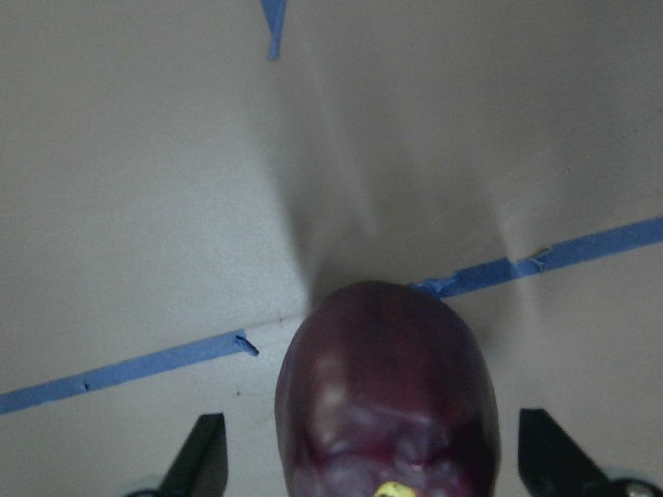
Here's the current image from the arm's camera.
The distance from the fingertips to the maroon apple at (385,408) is 4 cm.
